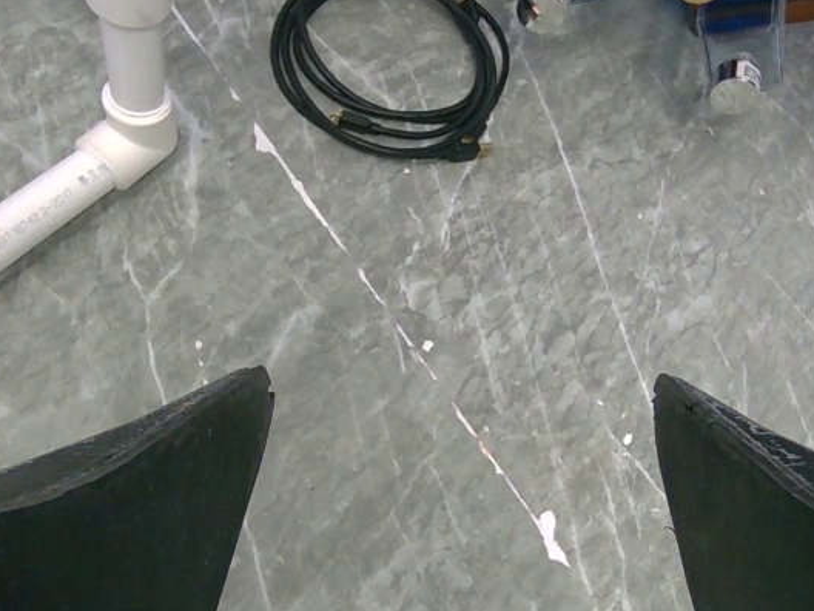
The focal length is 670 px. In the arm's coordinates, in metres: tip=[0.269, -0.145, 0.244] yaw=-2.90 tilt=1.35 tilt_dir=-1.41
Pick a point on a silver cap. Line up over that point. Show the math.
Silver cap: at (736, 90)
Where the gripper would land: (325, 523)
Error right in the picture ~ 0.245 m
Error up in the picture ~ 0.302 m
Picture right, in the arm's axes = (cos(yaw), sin(yaw)) = (cos(-2.90), sin(-2.90)) = (-0.971, -0.239)
Picture up, in the arm's axes = (-sin(yaw), cos(yaw)) = (0.239, -0.971)
Move = error right * picture right + error up * picture up = 0.245 * (-0.971, -0.239) + 0.302 * (0.239, -0.971) = (-0.166, -0.352) m
Target = tip + move = (0.269, -0.145) + (-0.166, -0.352) = (0.103, -0.497) m
Distance to move = sqrt((-0.166)**2 + (-0.352)**2) = 0.389 m
Already lined up (within 0.02 m)? 0.389 >= 0.02, so no
